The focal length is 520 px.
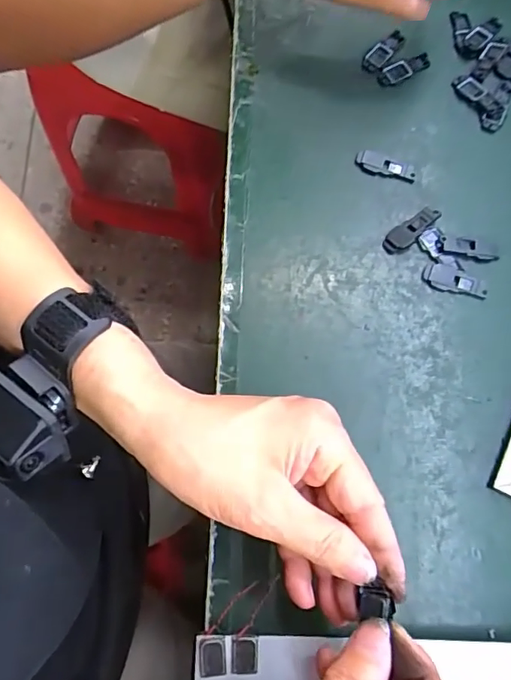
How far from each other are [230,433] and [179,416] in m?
0.02

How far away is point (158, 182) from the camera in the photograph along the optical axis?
1.13 m

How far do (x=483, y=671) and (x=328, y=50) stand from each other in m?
0.40

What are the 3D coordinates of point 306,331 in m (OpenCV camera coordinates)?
(0.032, -0.005, 0.323)

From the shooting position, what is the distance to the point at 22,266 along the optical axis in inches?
10.58

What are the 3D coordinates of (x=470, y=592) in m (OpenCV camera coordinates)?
(0.117, 0.138, 0.285)

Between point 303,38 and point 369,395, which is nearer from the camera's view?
point 369,395

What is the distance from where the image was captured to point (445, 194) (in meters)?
0.35

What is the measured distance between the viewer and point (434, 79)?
1.223 feet

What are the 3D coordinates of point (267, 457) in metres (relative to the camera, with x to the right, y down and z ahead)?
(0.005, 0.050, 0.222)

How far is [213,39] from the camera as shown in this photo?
0.58 m

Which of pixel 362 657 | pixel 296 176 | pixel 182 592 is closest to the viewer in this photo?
pixel 362 657

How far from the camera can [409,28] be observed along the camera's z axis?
374 mm

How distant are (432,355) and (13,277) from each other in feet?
0.79

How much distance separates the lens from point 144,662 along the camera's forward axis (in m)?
0.42

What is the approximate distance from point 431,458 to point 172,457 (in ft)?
0.53

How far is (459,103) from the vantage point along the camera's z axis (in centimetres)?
36.6

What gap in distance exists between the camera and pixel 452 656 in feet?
0.87

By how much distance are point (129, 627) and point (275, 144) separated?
35.9 cm

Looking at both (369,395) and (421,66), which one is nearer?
(369,395)

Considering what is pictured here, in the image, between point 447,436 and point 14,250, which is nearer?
point 14,250

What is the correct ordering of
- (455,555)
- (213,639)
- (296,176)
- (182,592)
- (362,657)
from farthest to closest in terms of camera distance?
(182,592) > (296,176) > (455,555) > (213,639) > (362,657)

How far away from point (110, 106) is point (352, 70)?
0.47 metres
